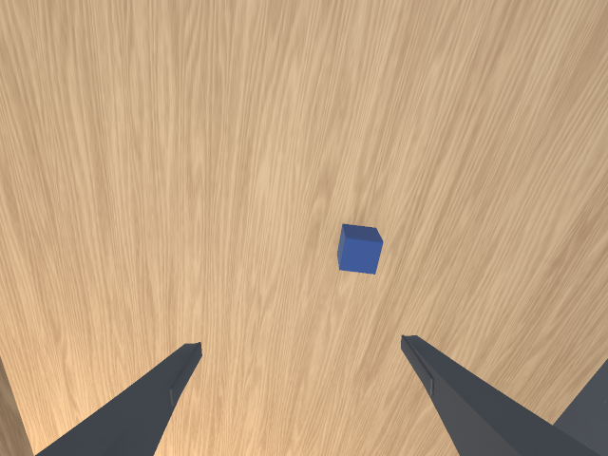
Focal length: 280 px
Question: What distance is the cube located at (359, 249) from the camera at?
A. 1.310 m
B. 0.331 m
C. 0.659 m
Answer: B

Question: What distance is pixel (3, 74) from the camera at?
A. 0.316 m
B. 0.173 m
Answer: A

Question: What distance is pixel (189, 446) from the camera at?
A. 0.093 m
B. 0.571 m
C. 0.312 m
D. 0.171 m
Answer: B

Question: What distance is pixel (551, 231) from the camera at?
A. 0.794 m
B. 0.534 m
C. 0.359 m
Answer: C

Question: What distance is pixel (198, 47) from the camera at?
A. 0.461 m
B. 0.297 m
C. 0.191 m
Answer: B

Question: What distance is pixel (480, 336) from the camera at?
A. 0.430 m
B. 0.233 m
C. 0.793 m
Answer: A

